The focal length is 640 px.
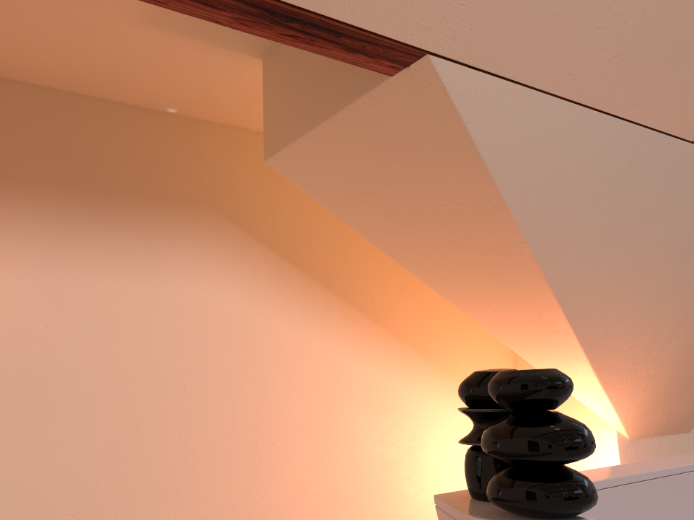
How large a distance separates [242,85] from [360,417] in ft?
4.68

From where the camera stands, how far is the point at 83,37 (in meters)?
2.00

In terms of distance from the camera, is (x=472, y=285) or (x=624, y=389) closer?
(x=472, y=285)

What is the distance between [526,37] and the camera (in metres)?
1.49

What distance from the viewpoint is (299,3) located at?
125 cm

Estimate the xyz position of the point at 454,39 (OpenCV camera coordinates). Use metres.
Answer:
(0.24, -0.49, 1.43)

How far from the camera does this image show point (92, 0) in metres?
1.82

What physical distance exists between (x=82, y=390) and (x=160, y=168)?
0.87 metres

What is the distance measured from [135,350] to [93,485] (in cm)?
47

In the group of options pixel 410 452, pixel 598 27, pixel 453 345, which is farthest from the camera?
pixel 453 345

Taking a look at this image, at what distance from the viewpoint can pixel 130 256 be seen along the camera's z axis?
90.9 inches

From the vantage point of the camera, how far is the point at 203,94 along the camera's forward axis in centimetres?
239

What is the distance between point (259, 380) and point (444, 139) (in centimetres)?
130

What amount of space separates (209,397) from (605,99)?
1657 millimetres

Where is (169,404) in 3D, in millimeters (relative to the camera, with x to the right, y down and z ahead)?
(-637, 519, 2280)

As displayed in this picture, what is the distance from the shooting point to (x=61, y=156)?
2256 millimetres

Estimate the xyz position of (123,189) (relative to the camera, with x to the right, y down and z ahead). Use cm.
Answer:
(-82, -26, 235)

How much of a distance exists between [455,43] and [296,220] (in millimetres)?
1411

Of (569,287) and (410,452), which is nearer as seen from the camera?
(569,287)

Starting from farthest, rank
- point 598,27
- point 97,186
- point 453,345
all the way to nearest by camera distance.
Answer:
point 453,345 → point 97,186 → point 598,27

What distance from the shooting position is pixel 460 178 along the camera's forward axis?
174 cm

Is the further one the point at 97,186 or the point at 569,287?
the point at 97,186

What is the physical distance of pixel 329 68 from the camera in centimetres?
179
